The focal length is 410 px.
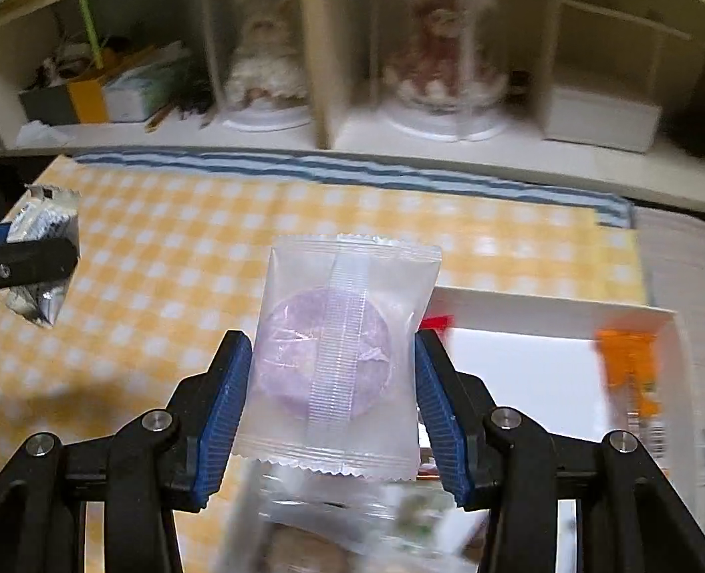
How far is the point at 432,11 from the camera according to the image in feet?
1.306

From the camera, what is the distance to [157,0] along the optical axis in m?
0.530

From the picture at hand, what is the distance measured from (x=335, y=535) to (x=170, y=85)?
0.632 m

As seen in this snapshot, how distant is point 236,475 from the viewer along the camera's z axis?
256 mm

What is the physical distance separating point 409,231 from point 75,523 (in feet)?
1.104

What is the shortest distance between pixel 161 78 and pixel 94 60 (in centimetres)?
14.9

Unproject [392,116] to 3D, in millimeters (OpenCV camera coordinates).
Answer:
(51, -207, 472)

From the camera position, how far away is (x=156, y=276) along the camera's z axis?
35.0 centimetres

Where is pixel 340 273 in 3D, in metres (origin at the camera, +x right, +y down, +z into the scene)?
(-0.004, -0.004, 0.131)

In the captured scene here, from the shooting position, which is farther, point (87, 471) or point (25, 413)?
point (25, 413)

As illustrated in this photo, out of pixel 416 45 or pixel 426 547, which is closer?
pixel 426 547

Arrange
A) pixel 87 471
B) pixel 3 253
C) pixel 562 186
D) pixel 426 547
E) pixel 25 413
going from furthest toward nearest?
1. pixel 562 186
2. pixel 25 413
3. pixel 426 547
4. pixel 3 253
5. pixel 87 471

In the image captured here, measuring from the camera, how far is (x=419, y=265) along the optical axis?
0.131 m

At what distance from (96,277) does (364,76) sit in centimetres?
41.1

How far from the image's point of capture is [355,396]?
0.384ft

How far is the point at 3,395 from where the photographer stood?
269 mm

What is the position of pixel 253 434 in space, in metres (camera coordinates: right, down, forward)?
(-0.029, 0.045, 0.116)

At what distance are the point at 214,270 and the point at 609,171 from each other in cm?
44.5

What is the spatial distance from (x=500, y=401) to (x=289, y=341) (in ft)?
0.679

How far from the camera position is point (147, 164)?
0.441m

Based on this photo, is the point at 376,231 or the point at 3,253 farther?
the point at 376,231

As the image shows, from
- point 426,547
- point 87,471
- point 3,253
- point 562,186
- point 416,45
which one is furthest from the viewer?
point 416,45

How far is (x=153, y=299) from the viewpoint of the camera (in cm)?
33.6
